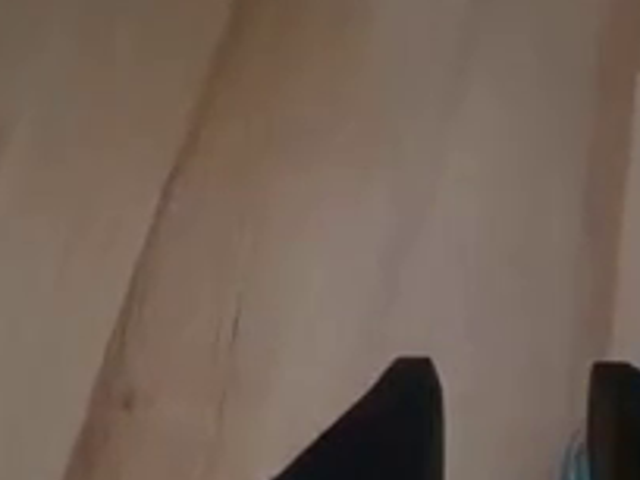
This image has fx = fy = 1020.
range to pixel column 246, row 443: 27 centimeters
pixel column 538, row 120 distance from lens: 33 centimeters
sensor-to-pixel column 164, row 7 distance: 33 centimeters
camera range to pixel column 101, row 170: 31 centimeters
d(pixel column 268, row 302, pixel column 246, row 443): 4 centimeters
